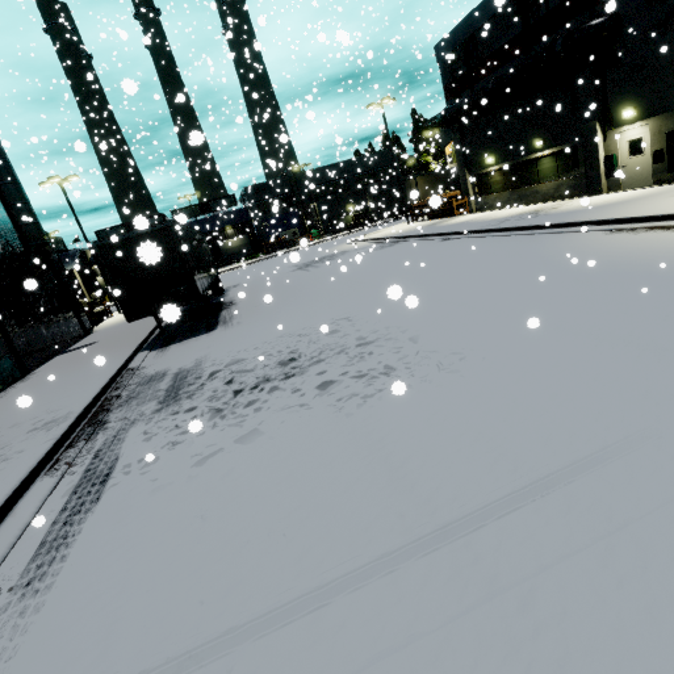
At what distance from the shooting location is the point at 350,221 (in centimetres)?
6064

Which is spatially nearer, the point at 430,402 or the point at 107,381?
the point at 430,402

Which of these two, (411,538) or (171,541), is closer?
(411,538)

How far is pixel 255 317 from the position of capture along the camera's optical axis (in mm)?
15834

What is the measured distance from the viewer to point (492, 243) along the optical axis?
53.8 feet

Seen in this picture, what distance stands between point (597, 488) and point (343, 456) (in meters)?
2.58

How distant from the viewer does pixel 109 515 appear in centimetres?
522

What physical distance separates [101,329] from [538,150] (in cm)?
2694

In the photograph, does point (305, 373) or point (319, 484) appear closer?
point (319, 484)

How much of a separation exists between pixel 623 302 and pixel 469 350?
2714 millimetres

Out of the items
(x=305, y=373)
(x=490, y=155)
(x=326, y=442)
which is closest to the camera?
(x=326, y=442)

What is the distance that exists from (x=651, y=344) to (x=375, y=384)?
3.76 m

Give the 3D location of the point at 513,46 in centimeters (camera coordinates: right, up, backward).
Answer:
(933, 1528, -2235)

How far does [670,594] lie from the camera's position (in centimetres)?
239

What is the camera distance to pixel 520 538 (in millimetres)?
3096

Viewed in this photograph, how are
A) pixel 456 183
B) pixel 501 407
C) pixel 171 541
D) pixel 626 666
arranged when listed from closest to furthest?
pixel 626 666
pixel 171 541
pixel 501 407
pixel 456 183

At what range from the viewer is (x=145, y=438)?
7.36 meters

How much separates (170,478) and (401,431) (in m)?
3.18

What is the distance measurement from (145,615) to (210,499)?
4.76 ft

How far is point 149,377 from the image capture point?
1154cm

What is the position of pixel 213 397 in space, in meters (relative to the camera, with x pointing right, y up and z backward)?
(-2.43, -1.22, -8.39)

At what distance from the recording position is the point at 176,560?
4037 millimetres

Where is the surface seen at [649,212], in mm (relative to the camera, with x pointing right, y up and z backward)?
(9175, 3634, -12097)
